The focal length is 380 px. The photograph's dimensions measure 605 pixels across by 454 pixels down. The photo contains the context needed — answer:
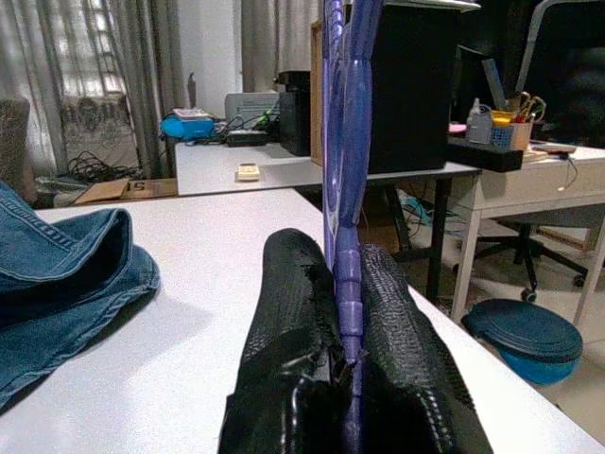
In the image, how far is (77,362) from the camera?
0.286 meters

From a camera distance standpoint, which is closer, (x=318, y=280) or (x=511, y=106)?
(x=318, y=280)

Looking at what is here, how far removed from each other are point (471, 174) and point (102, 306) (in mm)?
850

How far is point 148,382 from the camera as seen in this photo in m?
0.265

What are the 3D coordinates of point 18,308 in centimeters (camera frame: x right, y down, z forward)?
(-20.3, 6.0, 27.7)

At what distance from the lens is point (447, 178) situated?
894mm

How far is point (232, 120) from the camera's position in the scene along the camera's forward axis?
148.9 cm

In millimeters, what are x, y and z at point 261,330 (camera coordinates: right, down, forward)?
(-6, 17, 63)

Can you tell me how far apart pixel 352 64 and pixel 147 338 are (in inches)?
11.85

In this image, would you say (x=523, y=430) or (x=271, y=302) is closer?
(x=271, y=302)

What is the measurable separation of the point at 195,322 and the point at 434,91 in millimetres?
747

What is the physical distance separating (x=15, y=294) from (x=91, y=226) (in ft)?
0.254

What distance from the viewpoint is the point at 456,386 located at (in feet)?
0.190

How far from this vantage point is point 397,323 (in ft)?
0.210

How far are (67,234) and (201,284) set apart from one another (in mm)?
131

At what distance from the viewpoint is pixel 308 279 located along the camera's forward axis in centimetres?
7.0

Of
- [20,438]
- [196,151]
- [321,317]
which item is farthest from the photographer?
[196,151]

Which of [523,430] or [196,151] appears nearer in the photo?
[523,430]

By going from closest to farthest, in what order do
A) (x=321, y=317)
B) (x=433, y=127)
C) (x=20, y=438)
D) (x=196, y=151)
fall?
(x=321, y=317)
(x=20, y=438)
(x=433, y=127)
(x=196, y=151)

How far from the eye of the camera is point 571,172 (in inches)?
39.09

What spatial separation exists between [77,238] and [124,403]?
157 mm

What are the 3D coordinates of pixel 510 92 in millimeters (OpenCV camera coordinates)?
(570, -358, 1022)

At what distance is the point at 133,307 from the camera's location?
1.164 ft
